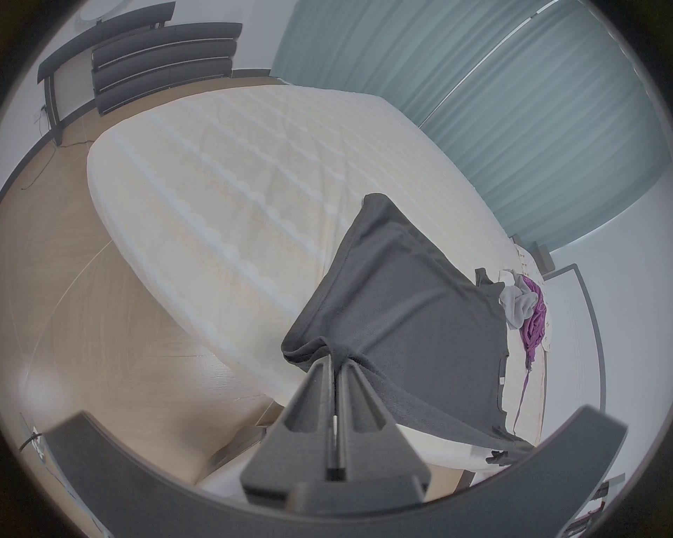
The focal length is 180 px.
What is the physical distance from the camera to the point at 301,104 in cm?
39.1

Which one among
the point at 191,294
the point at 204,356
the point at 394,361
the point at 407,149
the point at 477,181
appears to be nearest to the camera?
the point at 191,294

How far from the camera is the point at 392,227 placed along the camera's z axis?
1.034ft

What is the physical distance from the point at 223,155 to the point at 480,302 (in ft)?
2.072

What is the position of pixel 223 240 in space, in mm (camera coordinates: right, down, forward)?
(-126, -32, 183)

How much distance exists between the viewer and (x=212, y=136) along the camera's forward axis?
0.224m

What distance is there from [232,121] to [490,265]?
86.1 centimetres

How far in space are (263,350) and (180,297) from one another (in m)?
0.104

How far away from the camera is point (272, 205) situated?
0.750 feet

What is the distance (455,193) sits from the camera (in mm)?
646

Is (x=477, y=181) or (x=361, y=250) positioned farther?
(x=477, y=181)

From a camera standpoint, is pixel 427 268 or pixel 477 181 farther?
pixel 477 181

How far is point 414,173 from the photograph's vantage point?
1.639 feet

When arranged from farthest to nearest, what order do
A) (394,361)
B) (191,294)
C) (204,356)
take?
1. (204,356)
2. (394,361)
3. (191,294)

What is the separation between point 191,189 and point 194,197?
1.4cm

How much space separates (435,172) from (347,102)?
17.61 inches

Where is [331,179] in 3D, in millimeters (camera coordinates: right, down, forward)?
(-8, -158, 302)

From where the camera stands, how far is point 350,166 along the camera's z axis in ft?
1.144

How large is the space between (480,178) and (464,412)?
1653 mm

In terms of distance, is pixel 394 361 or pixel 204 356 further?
pixel 204 356

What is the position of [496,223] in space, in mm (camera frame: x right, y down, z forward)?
(1087, -303, 957)

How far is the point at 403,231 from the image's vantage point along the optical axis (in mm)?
326

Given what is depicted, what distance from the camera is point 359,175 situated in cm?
34.9
